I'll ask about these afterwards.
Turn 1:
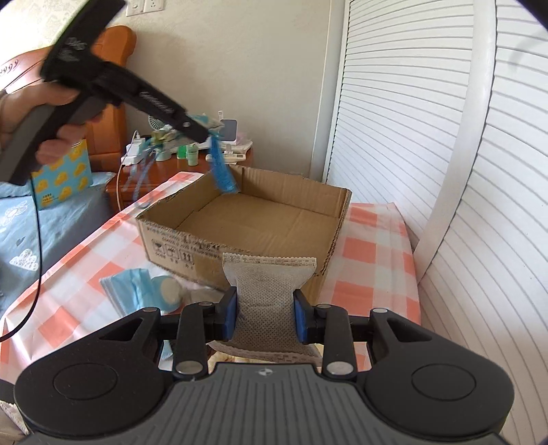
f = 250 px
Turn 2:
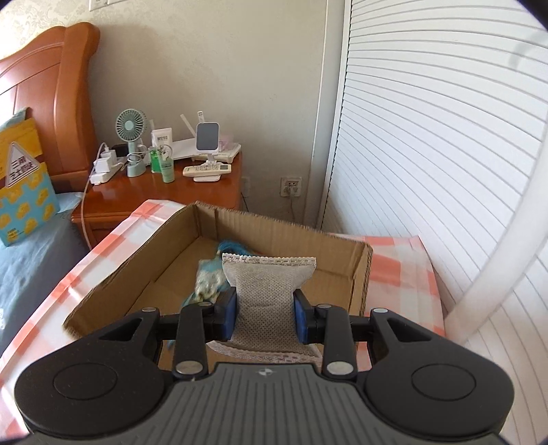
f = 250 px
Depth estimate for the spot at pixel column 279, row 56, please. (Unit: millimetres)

709 mm.

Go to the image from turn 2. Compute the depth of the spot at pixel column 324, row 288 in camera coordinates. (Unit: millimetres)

The depth is 317 mm.

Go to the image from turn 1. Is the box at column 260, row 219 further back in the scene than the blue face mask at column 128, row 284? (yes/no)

yes

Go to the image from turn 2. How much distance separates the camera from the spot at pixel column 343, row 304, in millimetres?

295 mm.

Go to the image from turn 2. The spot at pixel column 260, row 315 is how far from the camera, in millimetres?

Approximately 128 mm.

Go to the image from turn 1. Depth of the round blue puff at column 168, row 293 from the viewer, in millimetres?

About 270 mm from the camera.

